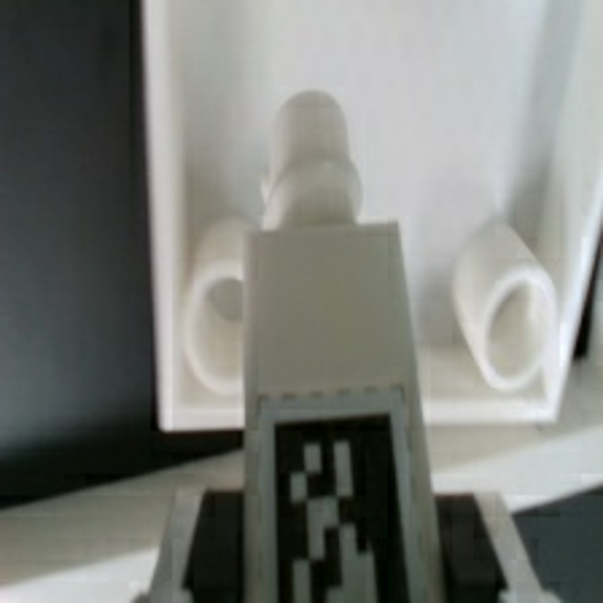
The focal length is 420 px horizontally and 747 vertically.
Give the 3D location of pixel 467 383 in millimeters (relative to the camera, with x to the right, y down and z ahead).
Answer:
(69, 21, 181)

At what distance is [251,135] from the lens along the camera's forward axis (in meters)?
0.167

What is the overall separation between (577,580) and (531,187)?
0.156 metres

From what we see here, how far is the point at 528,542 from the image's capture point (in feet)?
0.797

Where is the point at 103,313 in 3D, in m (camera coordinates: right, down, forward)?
(-0.086, 0.004, 0.182)

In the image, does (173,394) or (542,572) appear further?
(542,572)

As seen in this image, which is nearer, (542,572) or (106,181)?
(106,181)

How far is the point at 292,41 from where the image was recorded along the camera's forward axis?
0.160 metres

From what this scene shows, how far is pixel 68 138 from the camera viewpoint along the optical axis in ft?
0.532

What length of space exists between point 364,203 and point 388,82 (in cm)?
2.9

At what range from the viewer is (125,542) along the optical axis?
0.616 feet

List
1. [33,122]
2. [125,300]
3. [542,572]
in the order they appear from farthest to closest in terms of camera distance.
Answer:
[542,572] → [125,300] → [33,122]

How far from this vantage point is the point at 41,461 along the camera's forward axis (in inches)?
7.79

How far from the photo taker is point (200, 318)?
165 mm

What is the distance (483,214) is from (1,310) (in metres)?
0.205

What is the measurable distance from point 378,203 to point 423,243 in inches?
0.94

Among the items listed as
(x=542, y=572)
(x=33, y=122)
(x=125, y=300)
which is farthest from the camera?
(x=542, y=572)

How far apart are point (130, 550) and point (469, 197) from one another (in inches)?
6.68

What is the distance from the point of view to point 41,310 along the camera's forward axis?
179 millimetres

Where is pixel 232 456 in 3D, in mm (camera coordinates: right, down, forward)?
(-36, 44, 208)

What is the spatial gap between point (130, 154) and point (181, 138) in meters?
0.021

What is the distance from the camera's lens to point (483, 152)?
0.178m

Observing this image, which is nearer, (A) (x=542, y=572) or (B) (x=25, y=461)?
(B) (x=25, y=461)
